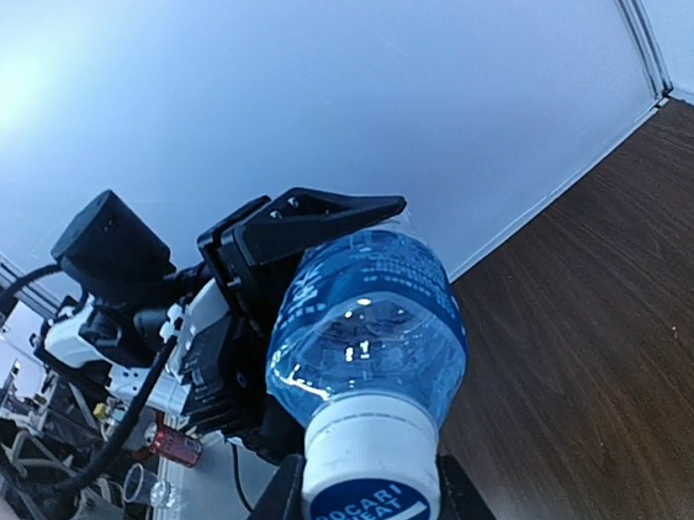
The estimated depth of the spot at pixel (104, 213) from the camera is 22.5 cm.
Seen from the camera, the spot at pixel (567, 77) lies at a depth of 51.6 cm.
The real-world distance between the spot at pixel (567, 77) and the spot at pixel (656, 513) is approximately 56.5 cm.
In this photo, of the spot at pixel (656, 513) and the spot at pixel (387, 182), the one closer to the camera is the spot at pixel (656, 513).
In terms of distance to the camera, between the spot at pixel (238, 320) and the spot at pixel (49, 139) the larger belongs to the spot at pixel (49, 139).
The Euclidean distance from the spot at pixel (238, 320) to the spot at pixel (104, 213) measures 12.5 cm.
Measured from the camera, the spot at pixel (350, 251) is 14.8 cm away.
The vector from the spot at pixel (350, 251) to the spot at pixel (387, 182) has a length of 44.0 cm.
